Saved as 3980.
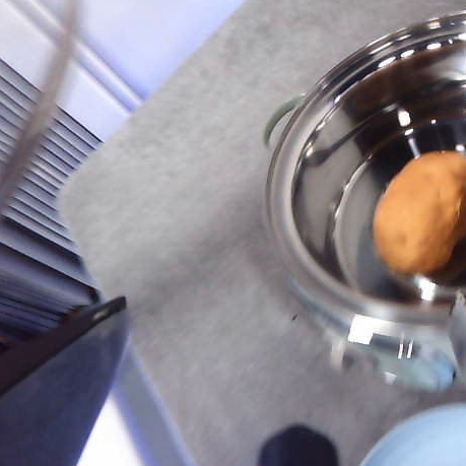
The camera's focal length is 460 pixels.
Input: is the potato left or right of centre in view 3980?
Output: right
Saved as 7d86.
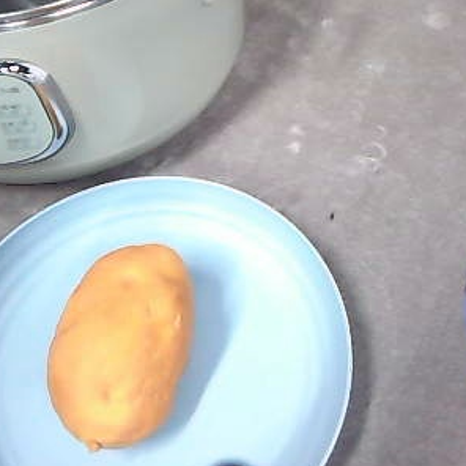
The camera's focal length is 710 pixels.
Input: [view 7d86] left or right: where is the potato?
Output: left
